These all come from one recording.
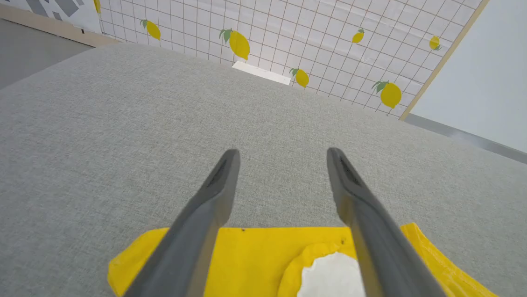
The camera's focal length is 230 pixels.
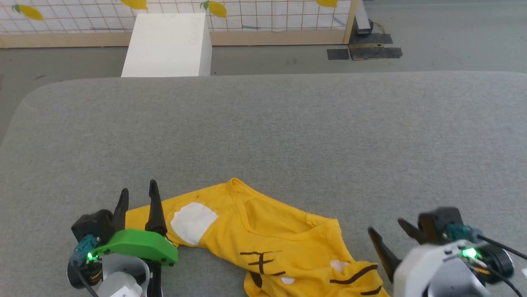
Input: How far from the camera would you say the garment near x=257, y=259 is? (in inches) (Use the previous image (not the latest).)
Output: approximately 5.8in
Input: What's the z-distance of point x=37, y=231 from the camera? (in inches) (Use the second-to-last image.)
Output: approximately 5.7in
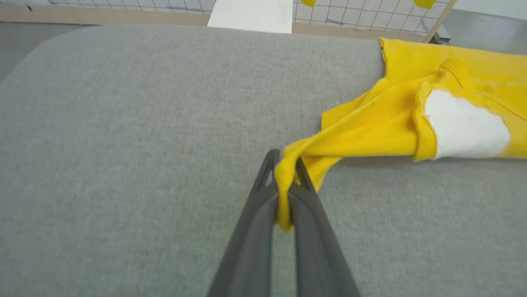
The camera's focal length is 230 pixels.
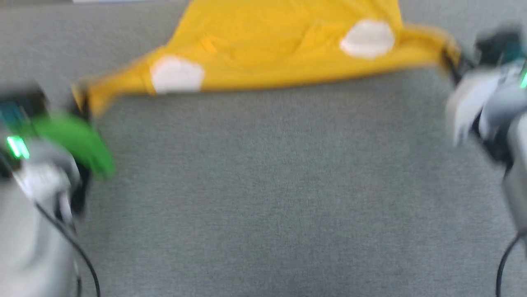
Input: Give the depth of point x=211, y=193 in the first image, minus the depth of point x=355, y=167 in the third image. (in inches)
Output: -2.7in
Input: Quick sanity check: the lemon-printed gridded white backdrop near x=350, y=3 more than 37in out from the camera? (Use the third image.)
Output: nope
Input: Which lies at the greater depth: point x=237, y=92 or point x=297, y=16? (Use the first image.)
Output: point x=297, y=16
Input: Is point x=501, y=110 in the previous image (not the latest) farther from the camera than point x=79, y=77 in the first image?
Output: nope
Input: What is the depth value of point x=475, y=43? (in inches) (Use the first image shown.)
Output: approximately 31.3in
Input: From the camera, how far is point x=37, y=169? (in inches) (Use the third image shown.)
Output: approximately 6.3in
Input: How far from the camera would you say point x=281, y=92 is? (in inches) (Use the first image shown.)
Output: approximately 13.4in
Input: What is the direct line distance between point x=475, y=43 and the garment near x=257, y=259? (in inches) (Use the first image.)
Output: approximately 45.3in
